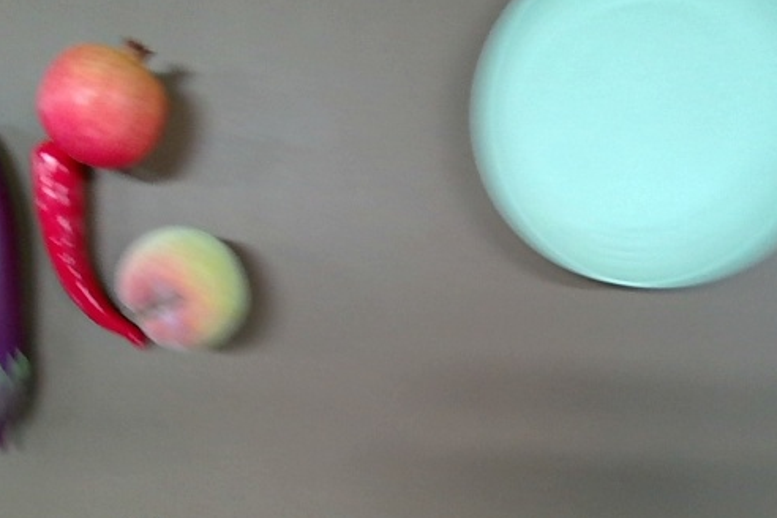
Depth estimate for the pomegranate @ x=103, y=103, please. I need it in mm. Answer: Approx. 382 mm.
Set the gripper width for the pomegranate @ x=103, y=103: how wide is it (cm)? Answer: Approx. 7.8 cm.
